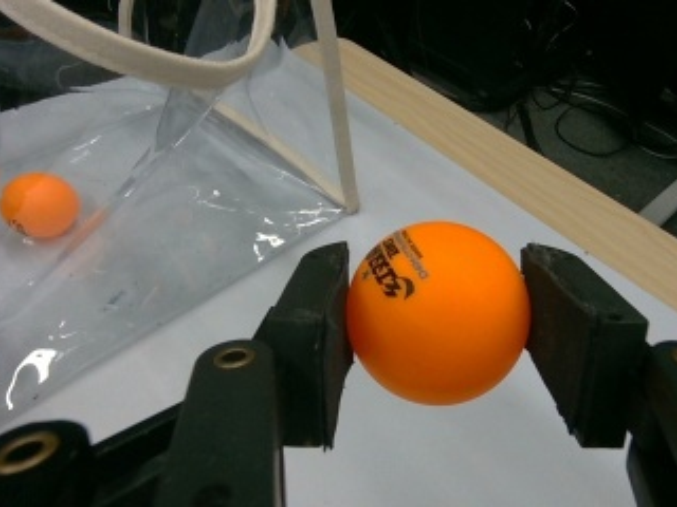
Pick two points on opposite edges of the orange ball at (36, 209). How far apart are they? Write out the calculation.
True span ≈ 4.0 cm
Edges: (28, 235), (49, 173)
Span in the image = √((49 - 28)² + (235 - 173)²) = 65 px
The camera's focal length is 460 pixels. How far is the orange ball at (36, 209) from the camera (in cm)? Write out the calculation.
Depth = focal length × true span / span in the image = 460 × 4.0 / 65 = 28.3 cm
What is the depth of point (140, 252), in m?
0.293
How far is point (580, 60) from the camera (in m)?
1.816
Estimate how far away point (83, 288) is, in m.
0.271
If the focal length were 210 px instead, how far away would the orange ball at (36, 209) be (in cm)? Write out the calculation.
Depth = focal length × true span / span in the image = 210 × 4.0 / 65 = 12.9 cm
